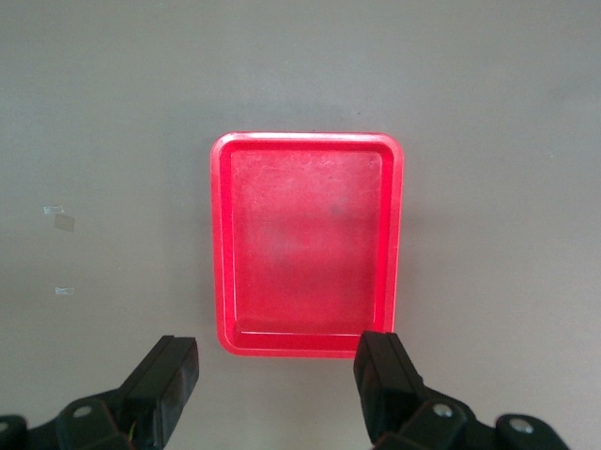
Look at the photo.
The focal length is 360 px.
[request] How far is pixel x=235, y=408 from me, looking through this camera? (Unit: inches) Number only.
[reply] 23.9
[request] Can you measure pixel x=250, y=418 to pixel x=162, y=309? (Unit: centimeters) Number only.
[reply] 23.6
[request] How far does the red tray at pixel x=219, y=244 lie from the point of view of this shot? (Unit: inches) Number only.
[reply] 20.6
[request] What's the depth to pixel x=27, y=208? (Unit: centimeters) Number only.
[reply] 55.2
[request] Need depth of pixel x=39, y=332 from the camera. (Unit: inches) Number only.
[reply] 23.3
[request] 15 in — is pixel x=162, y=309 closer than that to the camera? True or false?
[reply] false
